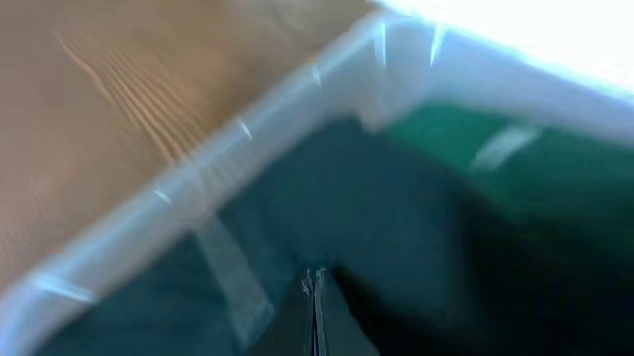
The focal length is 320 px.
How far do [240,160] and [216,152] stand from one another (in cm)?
1.3

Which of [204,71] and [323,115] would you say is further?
[204,71]

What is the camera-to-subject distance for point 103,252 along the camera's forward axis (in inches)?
5.53

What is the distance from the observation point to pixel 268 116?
169 mm

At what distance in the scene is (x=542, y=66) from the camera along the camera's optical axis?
171 mm

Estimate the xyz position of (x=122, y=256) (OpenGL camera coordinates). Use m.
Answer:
(-0.088, -0.037, -0.146)

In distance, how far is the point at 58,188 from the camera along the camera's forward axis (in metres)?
0.333

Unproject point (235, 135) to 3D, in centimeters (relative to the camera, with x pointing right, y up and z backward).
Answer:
(-4.0, 2.0, -16.1)

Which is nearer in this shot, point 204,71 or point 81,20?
point 204,71

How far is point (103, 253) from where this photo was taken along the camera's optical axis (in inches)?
5.53

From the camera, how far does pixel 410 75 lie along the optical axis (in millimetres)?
219

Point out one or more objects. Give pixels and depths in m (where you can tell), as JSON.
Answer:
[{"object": "dark green cloth", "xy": [416, 218]}, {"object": "container wall", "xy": [248, 125], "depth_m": 0.164}]

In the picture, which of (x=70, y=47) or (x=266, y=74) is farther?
(x=70, y=47)

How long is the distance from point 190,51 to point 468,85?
37.1 cm

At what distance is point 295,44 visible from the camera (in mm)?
416

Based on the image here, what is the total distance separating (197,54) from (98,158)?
18.4cm

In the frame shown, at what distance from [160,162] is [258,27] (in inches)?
9.42

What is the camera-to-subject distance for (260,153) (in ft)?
0.566
